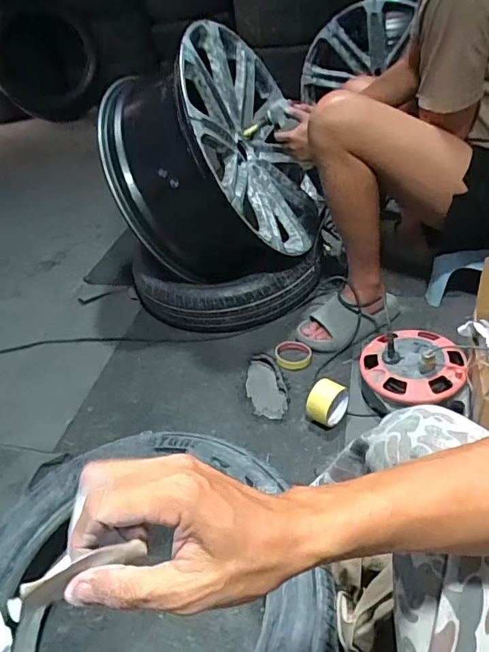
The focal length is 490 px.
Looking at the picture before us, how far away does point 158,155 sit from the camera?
1.036 meters

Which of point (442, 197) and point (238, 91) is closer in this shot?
point (442, 197)

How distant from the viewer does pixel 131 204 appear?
110.8cm

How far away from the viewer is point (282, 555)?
0.287 m

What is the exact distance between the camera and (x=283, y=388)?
110.0 cm

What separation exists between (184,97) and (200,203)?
0.220 meters

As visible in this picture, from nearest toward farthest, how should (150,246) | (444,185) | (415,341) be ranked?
(444,185)
(415,341)
(150,246)

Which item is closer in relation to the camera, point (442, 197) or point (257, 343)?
point (442, 197)

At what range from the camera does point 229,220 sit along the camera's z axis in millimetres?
1125

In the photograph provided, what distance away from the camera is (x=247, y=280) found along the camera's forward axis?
122.0 centimetres

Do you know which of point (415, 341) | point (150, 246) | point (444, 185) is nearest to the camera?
point (444, 185)

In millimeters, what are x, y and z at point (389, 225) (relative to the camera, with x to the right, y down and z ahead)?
(439, -304, 1478)

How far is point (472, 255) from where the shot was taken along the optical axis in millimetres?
1106

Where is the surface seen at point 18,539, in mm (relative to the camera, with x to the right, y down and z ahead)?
(-336, 318, 729)

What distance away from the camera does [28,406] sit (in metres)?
1.183

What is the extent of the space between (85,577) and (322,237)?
1158 mm

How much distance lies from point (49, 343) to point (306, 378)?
0.735 m

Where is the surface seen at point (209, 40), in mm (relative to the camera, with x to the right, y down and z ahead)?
(-81, -660, 1129)

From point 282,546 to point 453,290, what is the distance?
1.068 m

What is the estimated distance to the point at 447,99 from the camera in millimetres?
868

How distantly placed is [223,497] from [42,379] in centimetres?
109.3

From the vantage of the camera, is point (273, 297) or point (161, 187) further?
point (273, 297)

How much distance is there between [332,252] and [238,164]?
0.386 metres
